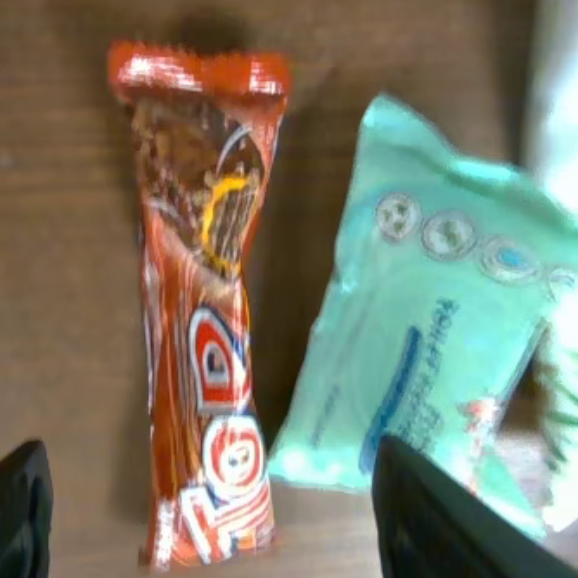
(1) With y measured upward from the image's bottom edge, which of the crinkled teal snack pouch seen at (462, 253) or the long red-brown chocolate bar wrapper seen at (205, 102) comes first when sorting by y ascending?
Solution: The crinkled teal snack pouch.
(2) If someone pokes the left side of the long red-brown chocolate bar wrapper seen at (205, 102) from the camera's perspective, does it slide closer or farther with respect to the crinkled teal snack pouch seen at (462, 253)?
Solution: Closer.
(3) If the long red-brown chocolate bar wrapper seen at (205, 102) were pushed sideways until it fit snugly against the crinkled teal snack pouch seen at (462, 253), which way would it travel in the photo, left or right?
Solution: Right.
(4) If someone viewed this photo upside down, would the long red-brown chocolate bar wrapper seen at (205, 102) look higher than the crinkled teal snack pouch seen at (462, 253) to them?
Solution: No.
